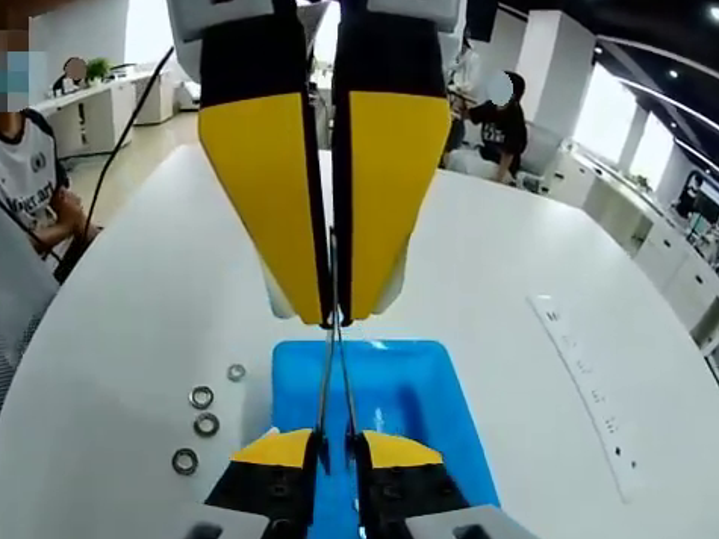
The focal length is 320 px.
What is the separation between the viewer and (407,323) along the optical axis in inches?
12.18

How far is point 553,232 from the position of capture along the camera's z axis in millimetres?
613

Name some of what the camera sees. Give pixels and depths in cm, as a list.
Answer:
- table [112, 358]: 20.1 cm
- container [429, 403]: 22.0 cm

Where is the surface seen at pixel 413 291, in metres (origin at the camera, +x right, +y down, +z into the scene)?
(0.060, 0.024, 0.350)

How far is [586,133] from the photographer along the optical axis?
3.486 metres

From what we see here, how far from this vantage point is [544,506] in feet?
0.567

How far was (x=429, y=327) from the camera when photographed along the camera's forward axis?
1.017 feet

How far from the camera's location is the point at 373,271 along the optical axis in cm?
6.5

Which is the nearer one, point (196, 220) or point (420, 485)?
point (420, 485)

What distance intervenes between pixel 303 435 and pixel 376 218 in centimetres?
7.3

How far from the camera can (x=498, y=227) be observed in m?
0.542

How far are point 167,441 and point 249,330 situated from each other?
0.120 metres

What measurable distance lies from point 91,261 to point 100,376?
0.172 metres

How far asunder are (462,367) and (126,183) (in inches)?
102.61

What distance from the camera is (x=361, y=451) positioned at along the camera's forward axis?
89 mm

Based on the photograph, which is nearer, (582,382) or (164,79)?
(582,382)

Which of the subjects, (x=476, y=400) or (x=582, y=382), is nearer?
(x=476, y=400)

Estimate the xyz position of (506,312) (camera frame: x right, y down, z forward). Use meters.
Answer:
(0.178, 0.050, 0.356)
